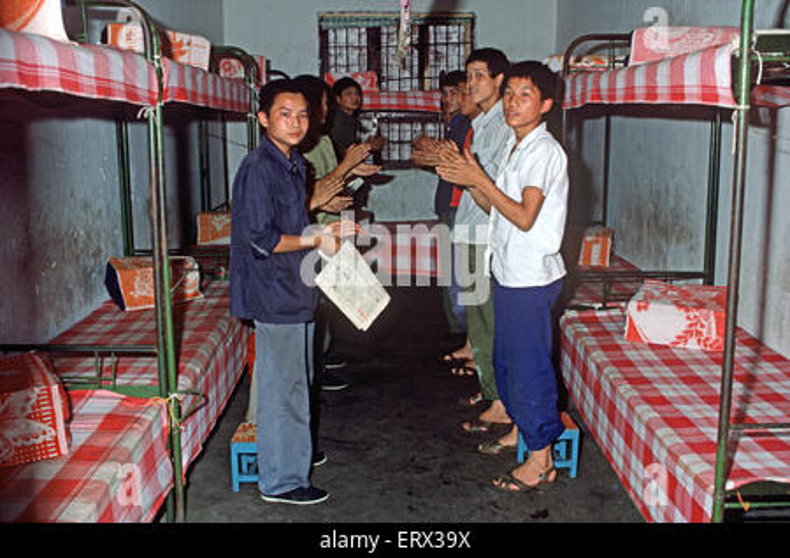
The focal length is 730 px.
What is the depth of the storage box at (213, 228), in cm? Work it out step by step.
Edges: (196, 228), (230, 228)
Physical size ≈ 27.7 cm
Apparent size = 230 − 196 = 34 px
Distance = focal length × physical size / apparent size = 730 × 27.7 / 34 = 594.7 cm
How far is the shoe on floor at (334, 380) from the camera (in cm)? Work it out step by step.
Edges: (321, 382), (348, 382)
Physical size ≈ 17.0 cm
Apparent size = 348 − 321 = 27 px
Distance = focal length × physical size / apparent size = 730 × 17.0 / 27 = 459.6 cm
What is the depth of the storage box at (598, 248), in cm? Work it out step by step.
Edges: (595, 225), (595, 267)
Physical size ≈ 31.2 cm
Apparent size = 267 − 225 = 42 px
Distance = focal length × physical size / apparent size = 730 × 31.2 / 42 = 542.3 cm
